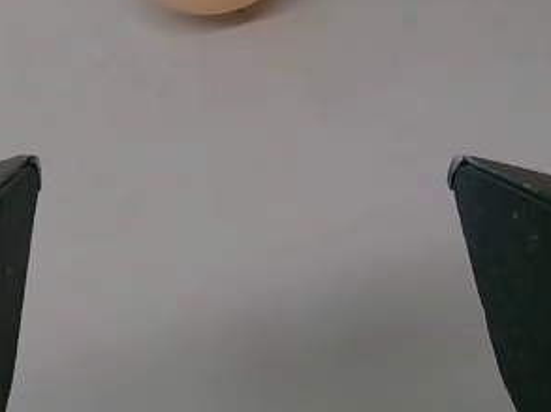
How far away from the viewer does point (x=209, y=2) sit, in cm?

20.2 cm

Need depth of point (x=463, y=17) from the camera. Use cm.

20.6 cm

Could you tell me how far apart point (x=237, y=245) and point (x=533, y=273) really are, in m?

0.101 m

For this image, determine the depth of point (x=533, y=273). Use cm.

8.8 cm

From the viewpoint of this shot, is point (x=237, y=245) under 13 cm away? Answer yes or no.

no

